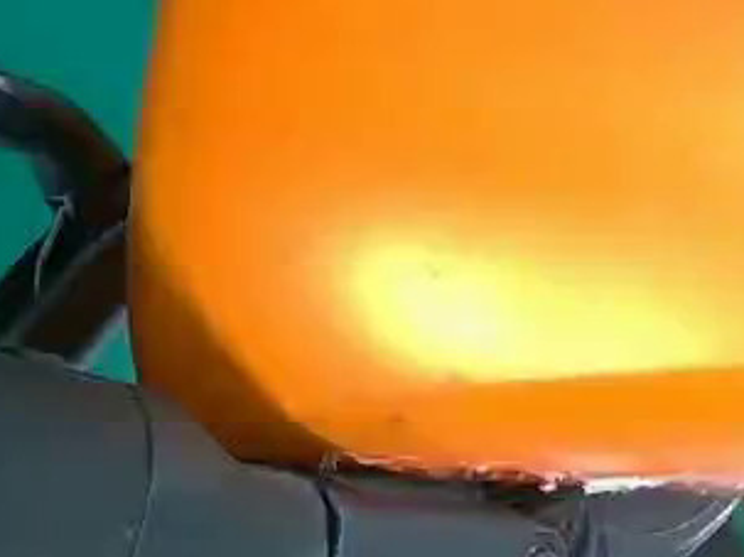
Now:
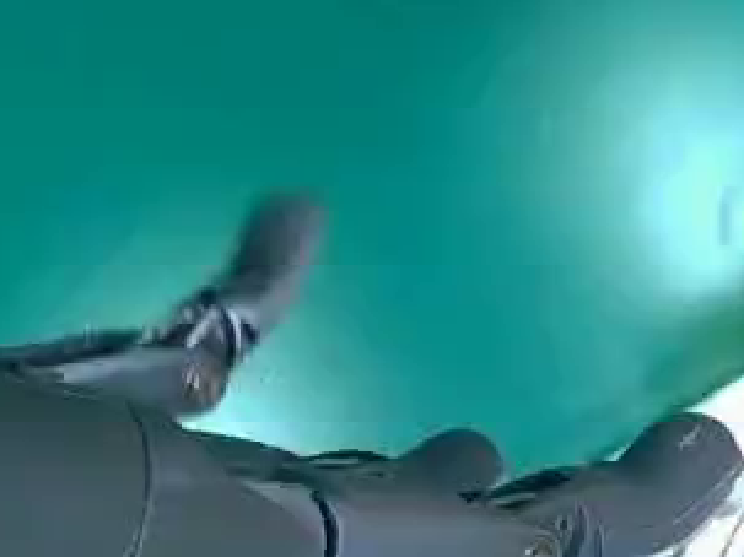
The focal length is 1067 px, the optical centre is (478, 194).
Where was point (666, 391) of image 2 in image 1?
out of view
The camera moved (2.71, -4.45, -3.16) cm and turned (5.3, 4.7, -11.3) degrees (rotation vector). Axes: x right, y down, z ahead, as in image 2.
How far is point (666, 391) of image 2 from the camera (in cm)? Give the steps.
In image 1: out of view, so can't triangulate
Depth ≈ 75.9 cm
